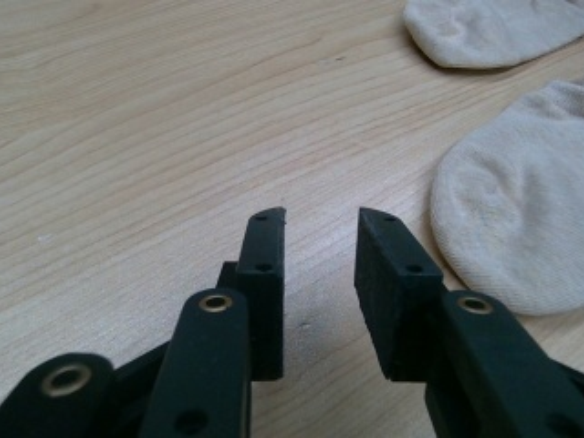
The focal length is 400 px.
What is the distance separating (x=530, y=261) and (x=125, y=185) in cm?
15.3

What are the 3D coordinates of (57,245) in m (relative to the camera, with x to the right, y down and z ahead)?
(-0.081, 0.009, 0.135)

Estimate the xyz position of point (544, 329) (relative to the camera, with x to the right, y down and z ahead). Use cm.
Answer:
(8.1, 3.5, 12.8)

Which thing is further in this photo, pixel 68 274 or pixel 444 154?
pixel 444 154

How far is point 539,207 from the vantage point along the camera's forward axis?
15.8cm

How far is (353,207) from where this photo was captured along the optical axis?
5.99 inches

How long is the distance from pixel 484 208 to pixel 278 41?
0.456ft

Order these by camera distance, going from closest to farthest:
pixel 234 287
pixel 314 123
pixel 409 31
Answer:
pixel 234 287 → pixel 314 123 → pixel 409 31

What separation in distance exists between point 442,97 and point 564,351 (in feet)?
0.408

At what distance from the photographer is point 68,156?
0.158 m

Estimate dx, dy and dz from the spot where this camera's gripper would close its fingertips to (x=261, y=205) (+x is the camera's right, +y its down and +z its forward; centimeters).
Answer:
(-1.8, -1.3, 3.6)

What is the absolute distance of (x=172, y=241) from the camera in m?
0.138

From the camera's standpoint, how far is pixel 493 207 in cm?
15.6

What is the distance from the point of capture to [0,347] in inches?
4.47

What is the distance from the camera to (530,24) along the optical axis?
0.799ft

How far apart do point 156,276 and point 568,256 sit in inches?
5.75

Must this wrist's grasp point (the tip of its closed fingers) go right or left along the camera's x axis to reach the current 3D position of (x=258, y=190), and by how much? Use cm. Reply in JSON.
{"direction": "left", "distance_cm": 2.0}

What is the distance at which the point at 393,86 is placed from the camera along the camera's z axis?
0.651 ft

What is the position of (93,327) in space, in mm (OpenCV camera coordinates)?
(-61, 33, 119)

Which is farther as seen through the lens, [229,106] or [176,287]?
[229,106]

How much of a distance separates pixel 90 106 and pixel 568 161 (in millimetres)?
211

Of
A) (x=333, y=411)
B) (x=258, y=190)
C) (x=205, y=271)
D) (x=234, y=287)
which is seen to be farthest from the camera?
(x=258, y=190)

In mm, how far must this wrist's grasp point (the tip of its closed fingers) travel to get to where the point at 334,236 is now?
31

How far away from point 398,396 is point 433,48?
181 mm

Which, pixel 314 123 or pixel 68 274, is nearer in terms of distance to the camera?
pixel 68 274

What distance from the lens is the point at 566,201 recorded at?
0.160m

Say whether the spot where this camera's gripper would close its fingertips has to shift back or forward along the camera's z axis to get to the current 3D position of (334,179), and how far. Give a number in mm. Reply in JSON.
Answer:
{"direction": "forward", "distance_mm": 46}
